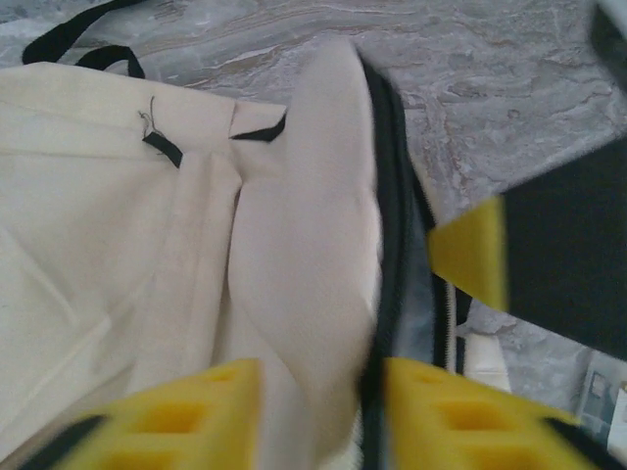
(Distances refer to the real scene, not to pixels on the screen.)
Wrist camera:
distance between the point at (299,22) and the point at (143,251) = 27.9 cm
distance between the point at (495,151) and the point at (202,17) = 31.1 cm
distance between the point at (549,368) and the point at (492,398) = 28.1 cm
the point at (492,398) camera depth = 7.0 cm
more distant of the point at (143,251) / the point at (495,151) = the point at (495,151)
